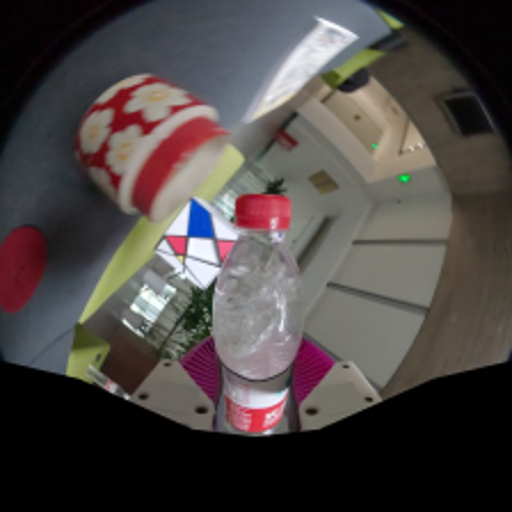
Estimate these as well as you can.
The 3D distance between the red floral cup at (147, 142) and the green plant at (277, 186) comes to 251.8 in.
